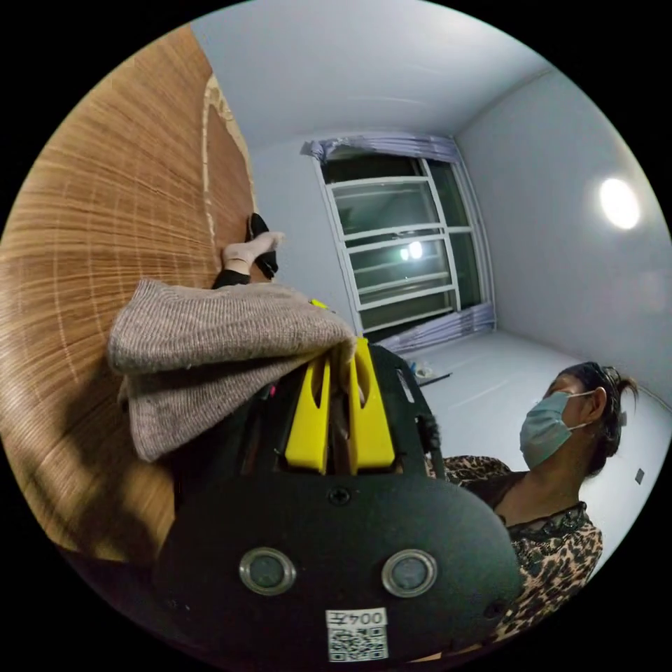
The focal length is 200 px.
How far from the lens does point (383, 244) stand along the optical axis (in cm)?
243.9

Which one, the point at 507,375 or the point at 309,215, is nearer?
the point at 507,375

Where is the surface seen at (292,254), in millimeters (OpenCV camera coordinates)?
(-563, -1078, 2258)

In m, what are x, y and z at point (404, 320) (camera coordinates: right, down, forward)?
(0.986, -0.322, 2.798)

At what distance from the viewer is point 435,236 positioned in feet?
8.04

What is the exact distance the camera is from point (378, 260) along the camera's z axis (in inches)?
99.33

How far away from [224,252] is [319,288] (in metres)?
1.82

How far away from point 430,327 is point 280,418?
2886 mm

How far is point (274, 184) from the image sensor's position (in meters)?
1.95

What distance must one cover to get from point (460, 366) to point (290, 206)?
287.4 cm

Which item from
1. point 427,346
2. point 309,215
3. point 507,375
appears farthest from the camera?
point 427,346

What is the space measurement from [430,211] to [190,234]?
3113 mm

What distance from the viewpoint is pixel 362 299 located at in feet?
8.75

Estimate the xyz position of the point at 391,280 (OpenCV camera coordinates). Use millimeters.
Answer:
(752, -864, 2628)

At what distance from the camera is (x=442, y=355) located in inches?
97.48

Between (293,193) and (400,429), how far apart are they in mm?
2779

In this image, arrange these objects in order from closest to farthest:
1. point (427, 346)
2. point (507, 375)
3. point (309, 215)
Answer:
point (507, 375) < point (309, 215) < point (427, 346)

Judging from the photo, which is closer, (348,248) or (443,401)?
(443,401)

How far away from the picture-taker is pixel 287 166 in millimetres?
1889

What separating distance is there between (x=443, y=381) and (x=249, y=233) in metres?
2.24

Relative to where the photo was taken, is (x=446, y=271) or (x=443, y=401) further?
(x=446, y=271)

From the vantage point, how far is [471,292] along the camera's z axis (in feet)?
9.10

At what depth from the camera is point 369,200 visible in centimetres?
229.2
